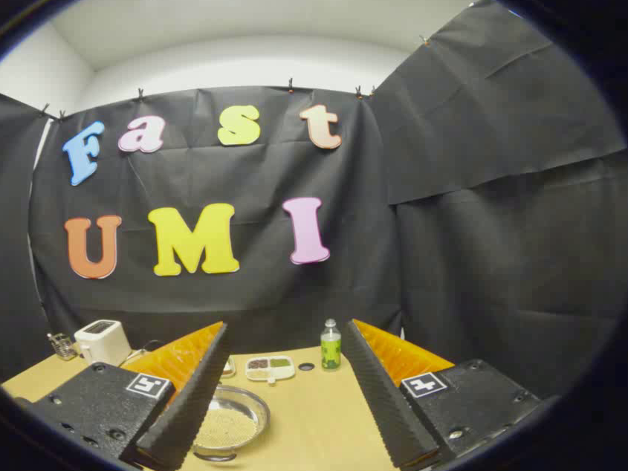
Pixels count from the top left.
The front-to-back separation from pixel (366, 180) back to pixel (252, 66) is 8.1 inches.
Pixel (139, 286) is at a depth of 30.4 inches.
Pixel (211, 149) sits 37.6 inches from the camera.
Measured from the camera, the closer of pixel (396, 263) and pixel (168, 299) is pixel (168, 299).
Measured from the camera, pixel (125, 226) is 30.5 inches away.
